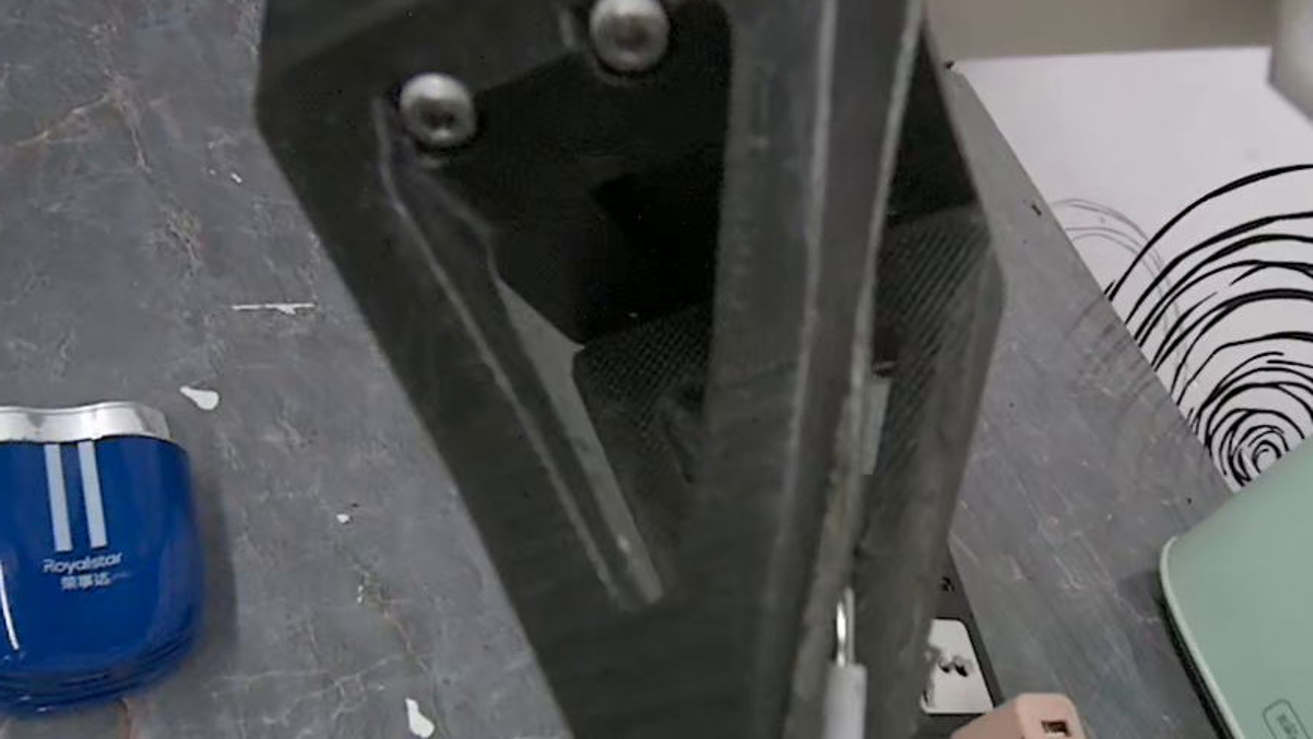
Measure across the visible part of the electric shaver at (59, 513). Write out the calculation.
Real size ≈ 6.8 cm
Edges: (55, 408), (67, 708)
Size in the image = √((67 − 55)² + (708 − 408)²) = 300 px
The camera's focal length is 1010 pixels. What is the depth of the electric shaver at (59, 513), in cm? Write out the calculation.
Depth = focal length × real size / size in the image = 1010 × 6.8 / 300 = 22.9 cm
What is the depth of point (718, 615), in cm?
8.3
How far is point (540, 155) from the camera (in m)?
0.10
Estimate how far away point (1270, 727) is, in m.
0.43
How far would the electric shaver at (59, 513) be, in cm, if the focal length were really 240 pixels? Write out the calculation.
Depth = focal length × real size / size in the image = 240 × 6.8 / 300 = 5.4 cm
